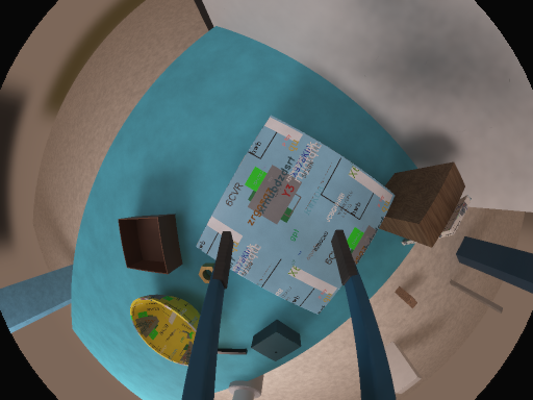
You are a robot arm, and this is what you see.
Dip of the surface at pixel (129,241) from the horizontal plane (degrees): 90
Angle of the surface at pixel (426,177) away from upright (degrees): 0
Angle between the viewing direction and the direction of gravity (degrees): 5
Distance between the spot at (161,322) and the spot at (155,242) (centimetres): 19.4
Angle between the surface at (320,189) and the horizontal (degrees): 0
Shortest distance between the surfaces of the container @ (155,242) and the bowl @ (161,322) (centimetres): 4.4
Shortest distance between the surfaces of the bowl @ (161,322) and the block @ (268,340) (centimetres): 7.6
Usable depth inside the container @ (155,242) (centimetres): 4.9
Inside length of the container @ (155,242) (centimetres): 10.2
